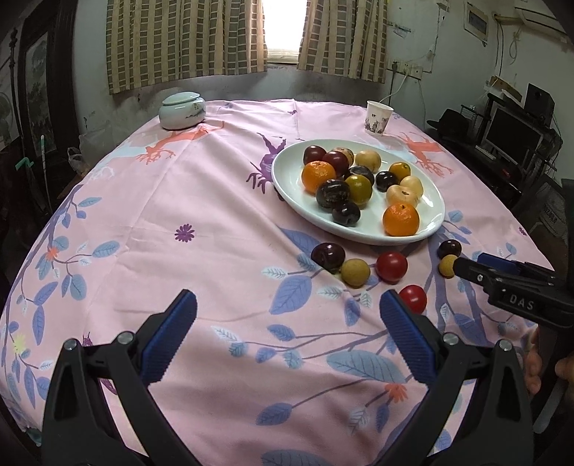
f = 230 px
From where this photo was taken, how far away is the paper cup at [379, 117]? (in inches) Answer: 19.1 in
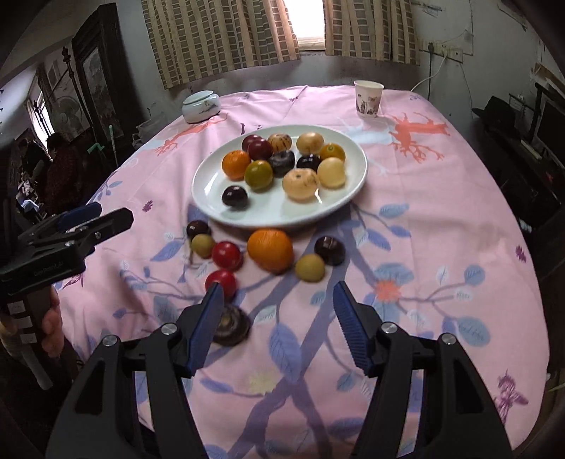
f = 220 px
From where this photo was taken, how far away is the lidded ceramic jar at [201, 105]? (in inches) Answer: 22.6 in
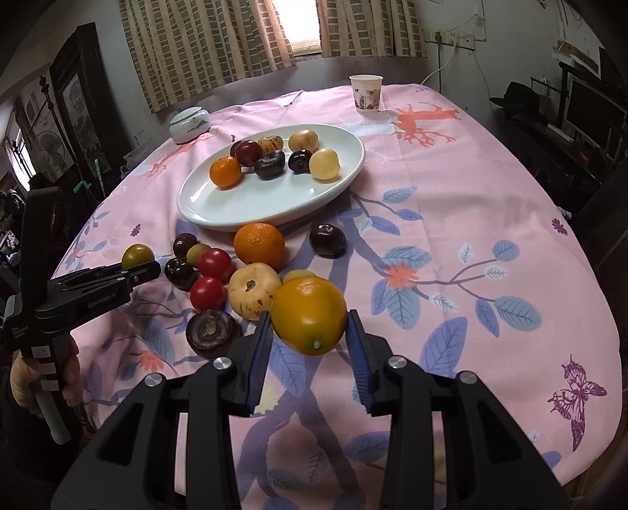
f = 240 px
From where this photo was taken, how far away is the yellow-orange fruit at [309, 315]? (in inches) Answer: 4.0 in
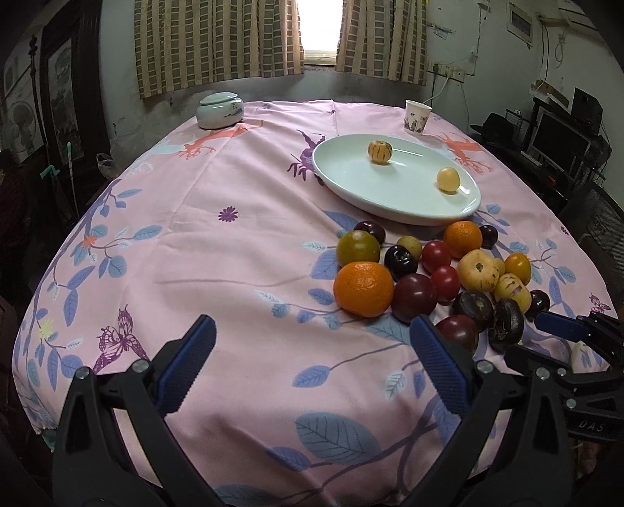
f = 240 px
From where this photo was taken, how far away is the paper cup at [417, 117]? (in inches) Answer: 19.5 in
